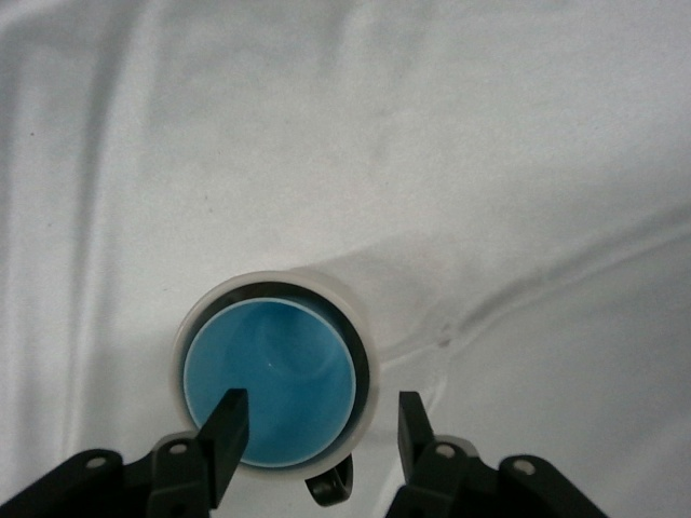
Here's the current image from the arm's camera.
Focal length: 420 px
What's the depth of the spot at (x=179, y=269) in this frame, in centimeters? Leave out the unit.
27.0

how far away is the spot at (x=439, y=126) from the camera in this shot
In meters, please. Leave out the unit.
0.258

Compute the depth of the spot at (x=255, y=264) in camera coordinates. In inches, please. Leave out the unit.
10.6

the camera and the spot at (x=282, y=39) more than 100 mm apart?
yep

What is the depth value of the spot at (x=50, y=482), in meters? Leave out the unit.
0.098

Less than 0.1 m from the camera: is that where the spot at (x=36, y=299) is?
nope

